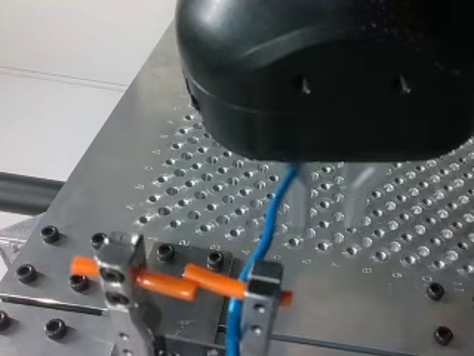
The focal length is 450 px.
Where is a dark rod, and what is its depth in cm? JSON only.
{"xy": [11, 193], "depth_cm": 34.2}
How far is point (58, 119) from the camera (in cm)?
138.7
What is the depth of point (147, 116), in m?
0.380
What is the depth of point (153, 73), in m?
0.428
